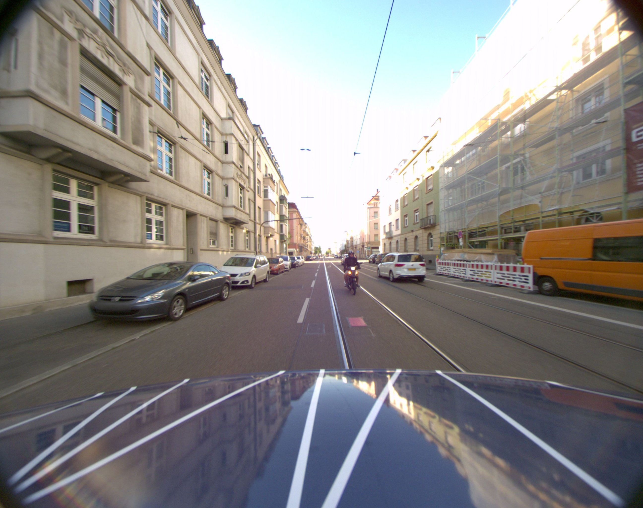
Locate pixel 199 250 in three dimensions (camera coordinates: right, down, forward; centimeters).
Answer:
(-735, -34, 1348)

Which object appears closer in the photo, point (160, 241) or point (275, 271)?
point (160, 241)

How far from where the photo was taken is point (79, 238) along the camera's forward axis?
7095 mm

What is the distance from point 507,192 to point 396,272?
9285mm

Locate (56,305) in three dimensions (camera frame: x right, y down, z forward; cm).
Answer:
(-737, 135, 626)

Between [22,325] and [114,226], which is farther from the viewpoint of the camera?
[114,226]

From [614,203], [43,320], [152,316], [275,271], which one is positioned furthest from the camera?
[275,271]

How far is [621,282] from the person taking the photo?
6022mm

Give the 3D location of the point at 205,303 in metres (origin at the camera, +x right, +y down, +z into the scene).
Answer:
(-3.54, 1.43, 6.84)

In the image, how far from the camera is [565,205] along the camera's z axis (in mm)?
11686

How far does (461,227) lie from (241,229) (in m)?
19.9

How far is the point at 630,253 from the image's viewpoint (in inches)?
247

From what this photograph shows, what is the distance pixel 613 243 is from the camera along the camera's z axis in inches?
246

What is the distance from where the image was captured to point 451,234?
74.0ft

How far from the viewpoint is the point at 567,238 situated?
7379mm

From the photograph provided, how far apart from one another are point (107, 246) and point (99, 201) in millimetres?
1507

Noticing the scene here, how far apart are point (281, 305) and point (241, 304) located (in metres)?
1.48

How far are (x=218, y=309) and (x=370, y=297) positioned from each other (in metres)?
5.42

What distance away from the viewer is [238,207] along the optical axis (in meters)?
17.7

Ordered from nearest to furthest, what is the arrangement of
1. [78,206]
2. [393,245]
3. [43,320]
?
[43,320] → [78,206] → [393,245]

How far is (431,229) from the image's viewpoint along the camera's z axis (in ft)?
85.8

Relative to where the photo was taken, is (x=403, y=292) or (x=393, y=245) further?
(x=393, y=245)

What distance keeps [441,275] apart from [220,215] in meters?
16.9
